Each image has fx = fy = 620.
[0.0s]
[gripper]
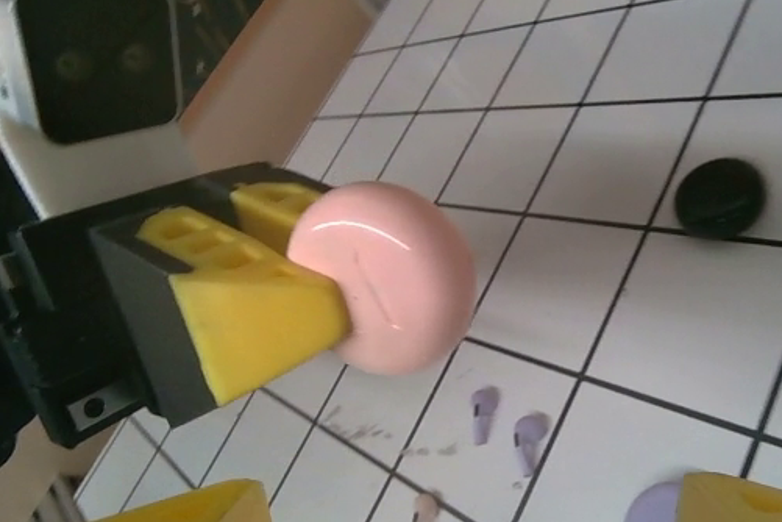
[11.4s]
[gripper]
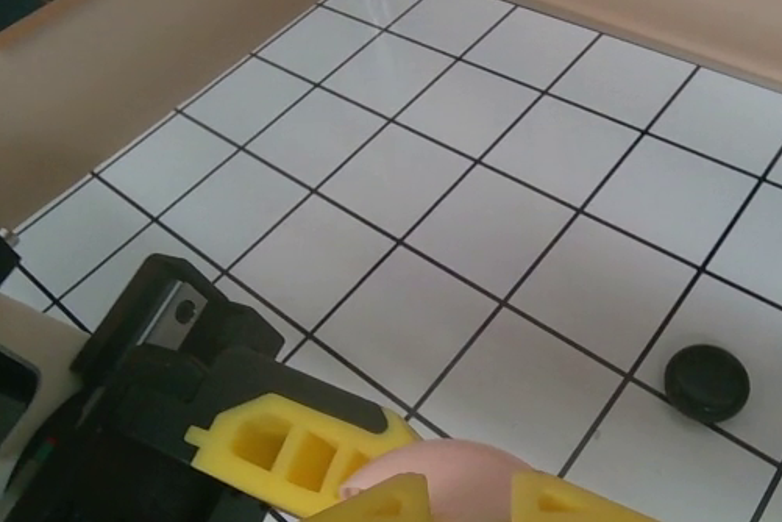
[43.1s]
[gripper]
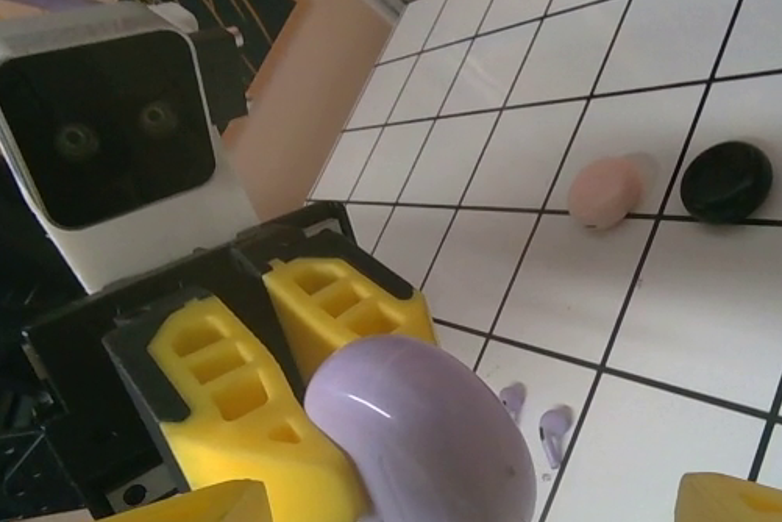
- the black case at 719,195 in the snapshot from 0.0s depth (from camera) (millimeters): 333
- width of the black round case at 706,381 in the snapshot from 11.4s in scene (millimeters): 48
